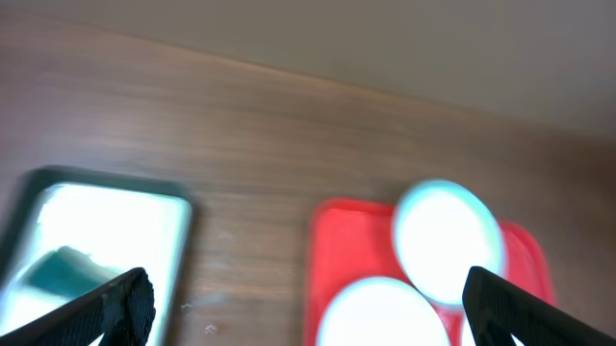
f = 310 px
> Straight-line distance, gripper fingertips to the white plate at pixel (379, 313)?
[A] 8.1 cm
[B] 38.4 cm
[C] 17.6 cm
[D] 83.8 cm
B
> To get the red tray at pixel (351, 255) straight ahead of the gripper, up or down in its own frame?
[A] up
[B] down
B
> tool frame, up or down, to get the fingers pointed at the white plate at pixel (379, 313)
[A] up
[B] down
B
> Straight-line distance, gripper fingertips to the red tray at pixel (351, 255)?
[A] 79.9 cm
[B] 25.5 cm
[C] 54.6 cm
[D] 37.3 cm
D
